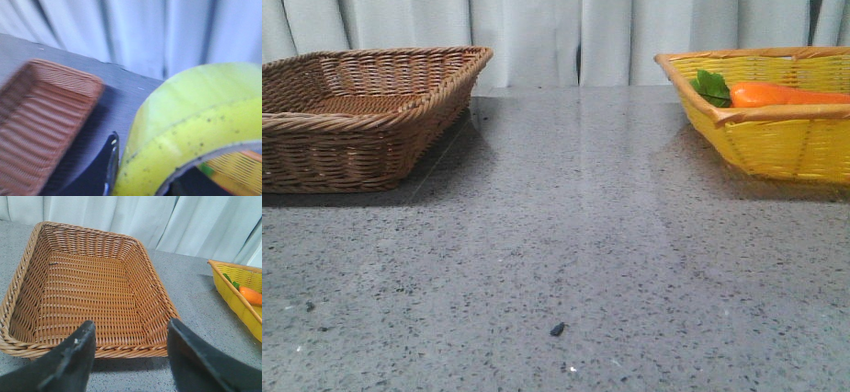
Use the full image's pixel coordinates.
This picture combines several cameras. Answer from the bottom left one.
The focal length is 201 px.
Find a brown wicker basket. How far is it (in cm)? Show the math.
Location: (24, 298)
Endpoints: (7, 290), (165, 290)
Span in the image = 165 − 7 = 158 px
Actual span ≈ 24.6 cm
Distance = focal length × actual span ÷ span in the image = 201 × 24.6 ÷ 158 = 31.3 cm
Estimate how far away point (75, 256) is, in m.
0.471
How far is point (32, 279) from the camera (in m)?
0.321
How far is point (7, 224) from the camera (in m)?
0.515
